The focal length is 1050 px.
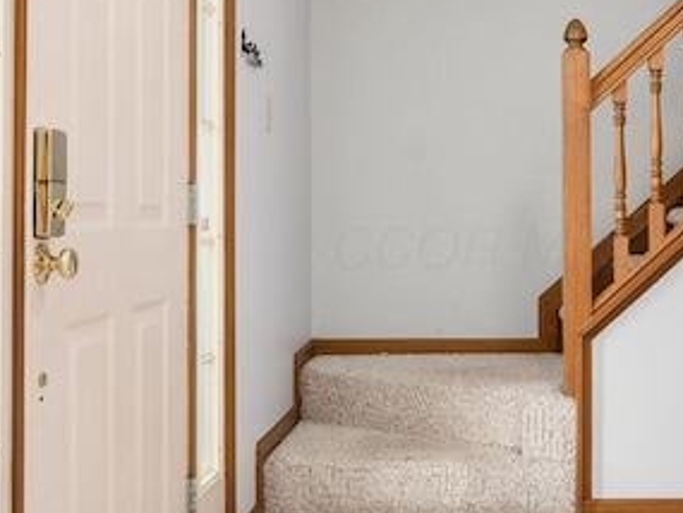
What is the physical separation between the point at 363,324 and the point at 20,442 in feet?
9.54

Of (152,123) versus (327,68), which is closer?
(152,123)

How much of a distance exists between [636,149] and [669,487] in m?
1.63

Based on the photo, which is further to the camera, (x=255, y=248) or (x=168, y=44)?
(x=255, y=248)

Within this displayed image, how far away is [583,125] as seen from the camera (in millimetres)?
3417

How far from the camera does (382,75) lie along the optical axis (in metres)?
4.61

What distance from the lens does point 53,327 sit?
195cm

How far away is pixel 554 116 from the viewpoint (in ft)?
14.8

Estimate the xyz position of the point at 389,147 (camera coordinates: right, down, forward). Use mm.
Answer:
(214, -478, 4626)

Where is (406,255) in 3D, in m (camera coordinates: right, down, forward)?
(0.29, -0.01, 4.64)

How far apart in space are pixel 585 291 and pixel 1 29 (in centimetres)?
219

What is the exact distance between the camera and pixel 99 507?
2.17 m

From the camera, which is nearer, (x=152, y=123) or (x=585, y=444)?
(x=152, y=123)

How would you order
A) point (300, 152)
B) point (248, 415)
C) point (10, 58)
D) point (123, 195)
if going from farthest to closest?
point (300, 152), point (248, 415), point (123, 195), point (10, 58)

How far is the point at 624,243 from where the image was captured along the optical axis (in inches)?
133

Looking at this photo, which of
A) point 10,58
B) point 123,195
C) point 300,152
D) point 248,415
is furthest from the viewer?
point 300,152

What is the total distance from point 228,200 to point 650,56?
148 centimetres

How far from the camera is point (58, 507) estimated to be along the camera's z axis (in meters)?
1.98

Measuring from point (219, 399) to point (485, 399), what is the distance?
107cm

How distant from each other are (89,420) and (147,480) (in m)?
0.38

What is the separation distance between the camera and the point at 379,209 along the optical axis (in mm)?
4642

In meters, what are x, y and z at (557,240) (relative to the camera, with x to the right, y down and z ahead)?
(0.94, -0.07, 4.54)

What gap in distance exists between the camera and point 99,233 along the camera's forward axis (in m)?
2.16
